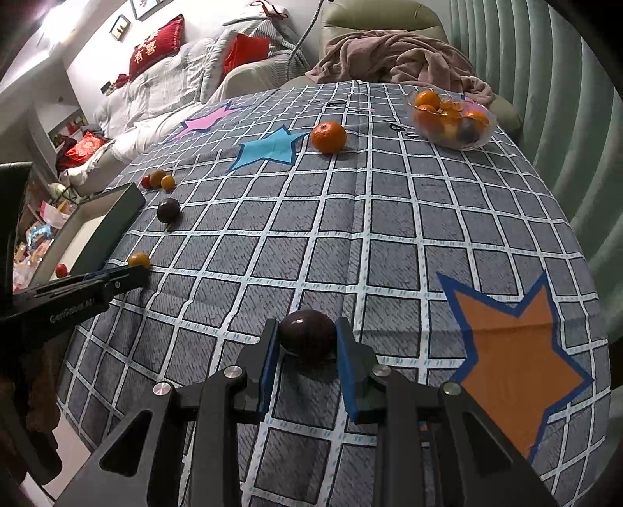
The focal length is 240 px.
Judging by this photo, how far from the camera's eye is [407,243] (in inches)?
6.15

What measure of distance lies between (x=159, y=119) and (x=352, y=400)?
67.84 inches

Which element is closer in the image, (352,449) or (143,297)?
(352,449)

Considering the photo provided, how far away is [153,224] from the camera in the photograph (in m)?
0.230

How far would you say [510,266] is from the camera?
128 millimetres

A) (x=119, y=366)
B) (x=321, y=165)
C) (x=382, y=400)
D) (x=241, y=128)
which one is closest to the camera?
(x=382, y=400)

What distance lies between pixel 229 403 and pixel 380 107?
43.3cm

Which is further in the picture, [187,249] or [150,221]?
[150,221]

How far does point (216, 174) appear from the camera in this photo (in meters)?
0.264

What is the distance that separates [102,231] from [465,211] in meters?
0.378

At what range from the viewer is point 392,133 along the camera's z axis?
26.1 centimetres

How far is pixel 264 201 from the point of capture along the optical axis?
211 millimetres

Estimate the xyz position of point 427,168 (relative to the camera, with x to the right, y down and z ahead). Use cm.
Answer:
(12.3, -9.9, 20.5)

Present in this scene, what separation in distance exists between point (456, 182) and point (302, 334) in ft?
0.661

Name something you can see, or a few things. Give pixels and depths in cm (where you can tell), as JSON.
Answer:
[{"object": "clear bowl", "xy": [452, 119]}, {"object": "tangerine", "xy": [328, 135], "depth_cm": 22.4}, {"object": "pink blanket", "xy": [401, 62]}, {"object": "dark purple fruit", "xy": [308, 334], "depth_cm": 10.6}]

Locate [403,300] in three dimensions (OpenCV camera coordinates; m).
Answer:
(0.058, 0.020, 0.133)

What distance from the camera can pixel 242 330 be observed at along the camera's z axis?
0.139 metres

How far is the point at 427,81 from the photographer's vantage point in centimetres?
57.2
